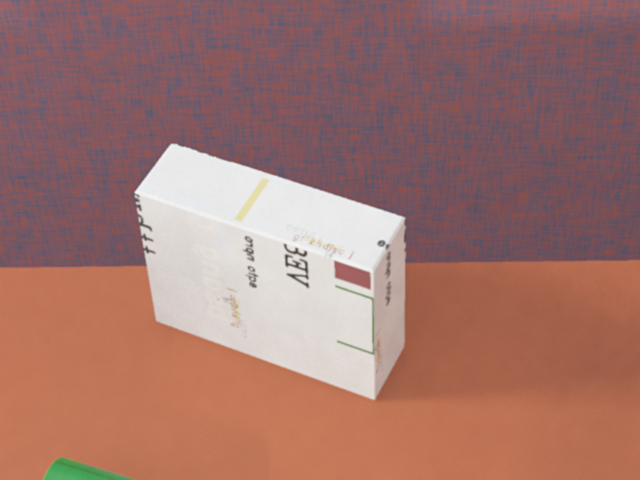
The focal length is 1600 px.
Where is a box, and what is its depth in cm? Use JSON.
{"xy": [275, 268], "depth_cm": 52.1}
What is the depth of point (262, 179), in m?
0.53
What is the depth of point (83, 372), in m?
0.56
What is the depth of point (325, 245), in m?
0.51
